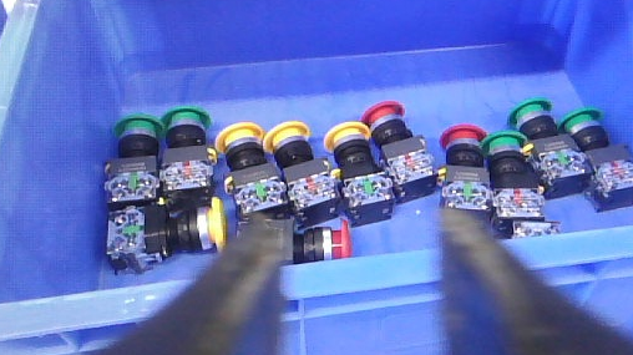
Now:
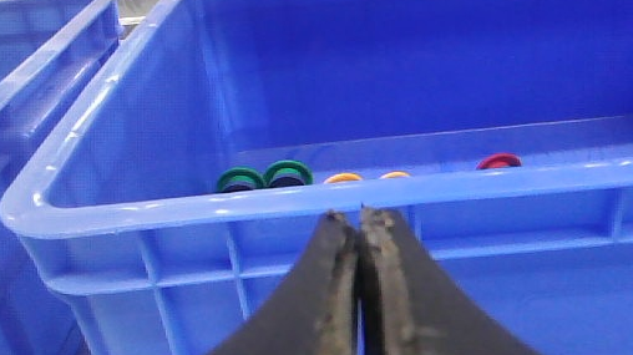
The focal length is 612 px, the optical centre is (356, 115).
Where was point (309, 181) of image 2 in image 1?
[207, 122]
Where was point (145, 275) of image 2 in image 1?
[68, 345]
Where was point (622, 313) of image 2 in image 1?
hidden
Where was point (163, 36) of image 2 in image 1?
[46, 9]
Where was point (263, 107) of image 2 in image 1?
[156, 34]
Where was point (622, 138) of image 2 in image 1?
[496, 70]
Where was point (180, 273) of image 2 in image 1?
[99, 339]
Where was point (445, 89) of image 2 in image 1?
[340, 20]
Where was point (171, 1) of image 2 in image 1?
out of view
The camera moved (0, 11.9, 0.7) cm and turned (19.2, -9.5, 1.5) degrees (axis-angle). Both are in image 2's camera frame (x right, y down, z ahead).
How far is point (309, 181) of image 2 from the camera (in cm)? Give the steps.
Same point in image 1: (207, 122)
Lens distortion: small
Corrected for the turn = (207, 122) rotated by (-19.2, 9.5, -1.5) degrees = (309, 336)
Shift in y = 336 - 181 = 155 px
Pixels from centre = 336 - 115 = 221 px
Depth = (focal length · move down - pixels from centre · move ahead) / shift = (612 · 11.9 - 221 · 0.7) / 155 = (7282.8 - 154.7) / 155 = 7128.1 / 155 = 46.0 cm
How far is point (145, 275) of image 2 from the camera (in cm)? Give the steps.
Same point in image 1: (68, 345)
Lens distortion: small
Corrected for the turn = (68, 345) rotated by (-19.2, 9.5, -1.5) degrees = (149, 605)
Shift in y = 605 - 275 = 330 px
Pixels from centre = 605 - 115 = 490 px
Depth = (focal length · move down - pixels from centre · move ahead) / shift = (612 · 11.9 - 490 · 0.7) / 330 = (7282.8 - 343) / 330 = 6939.8 / 330 = 21.0 cm
